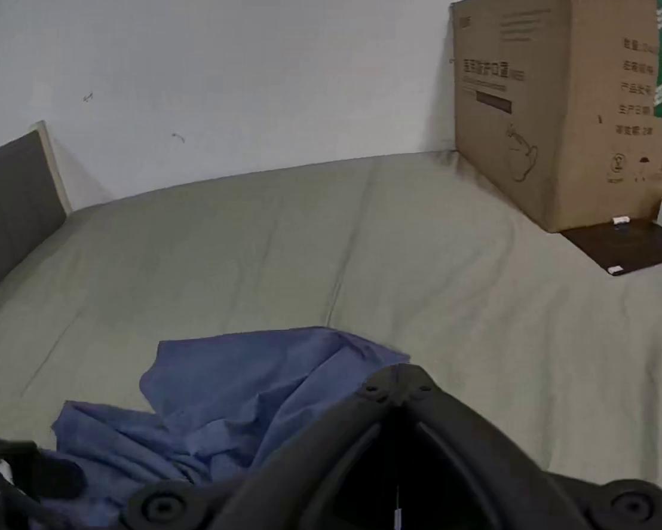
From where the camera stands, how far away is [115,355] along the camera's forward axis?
44.6 cm

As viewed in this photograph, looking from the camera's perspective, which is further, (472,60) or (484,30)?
(472,60)

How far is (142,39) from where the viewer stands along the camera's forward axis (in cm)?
83.0

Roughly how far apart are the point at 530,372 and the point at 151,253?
736 mm

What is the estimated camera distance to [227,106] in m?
0.974

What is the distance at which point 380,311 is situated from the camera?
45.6 centimetres

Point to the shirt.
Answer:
(232,399)

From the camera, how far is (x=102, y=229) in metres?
0.882

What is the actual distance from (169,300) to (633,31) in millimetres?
935

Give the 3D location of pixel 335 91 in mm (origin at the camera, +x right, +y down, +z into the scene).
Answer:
(-1, -527, 953)

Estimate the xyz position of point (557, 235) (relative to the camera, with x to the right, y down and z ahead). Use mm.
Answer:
(419, -48, 533)

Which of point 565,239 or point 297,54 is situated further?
point 297,54

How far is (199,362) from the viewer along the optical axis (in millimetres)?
422

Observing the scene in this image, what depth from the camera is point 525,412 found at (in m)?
0.288

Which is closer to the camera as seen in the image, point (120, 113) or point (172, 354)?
point (172, 354)

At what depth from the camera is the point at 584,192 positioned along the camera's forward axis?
0.505 m

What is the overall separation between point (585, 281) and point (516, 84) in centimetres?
43.5

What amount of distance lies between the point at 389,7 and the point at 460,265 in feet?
2.678
